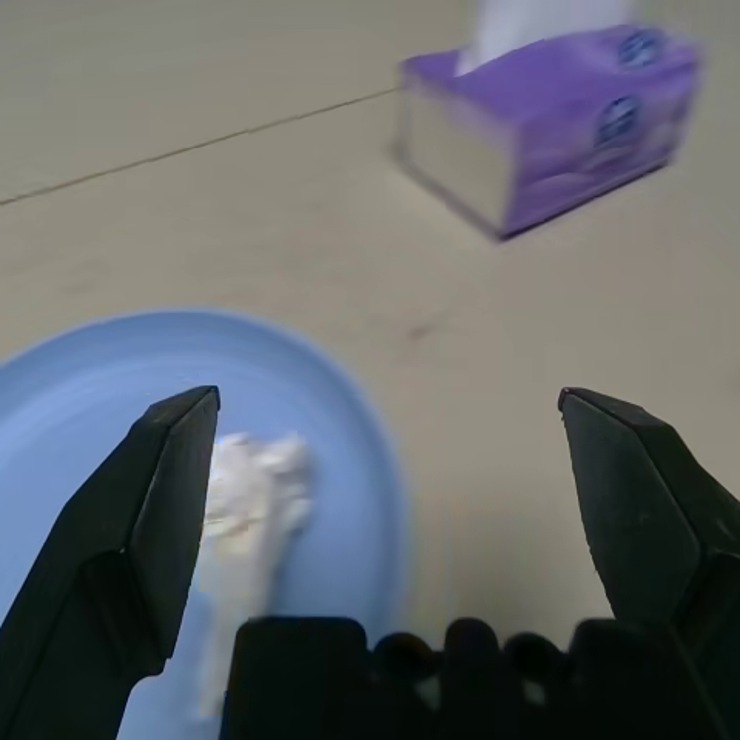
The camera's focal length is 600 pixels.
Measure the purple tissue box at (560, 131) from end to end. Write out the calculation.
Actual size ≈ 15.2 cm
Endpoints: (399, 155), (690, 112)
Apparent size = √((690 − 399)² + (155 − 112)²) = 294 px
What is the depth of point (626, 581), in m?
0.09
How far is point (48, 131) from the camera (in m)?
0.43
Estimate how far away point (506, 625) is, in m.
0.18
